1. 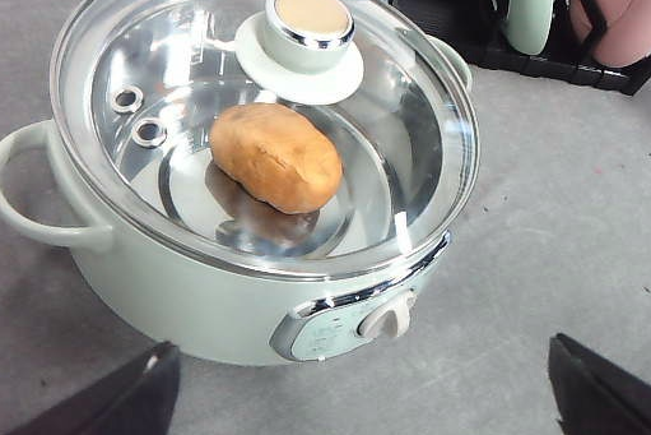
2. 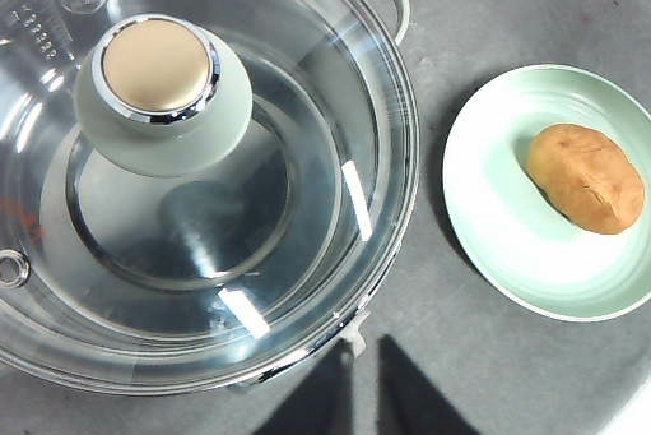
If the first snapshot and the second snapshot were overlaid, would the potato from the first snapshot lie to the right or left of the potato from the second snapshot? left
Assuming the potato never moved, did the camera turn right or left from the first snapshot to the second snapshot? left
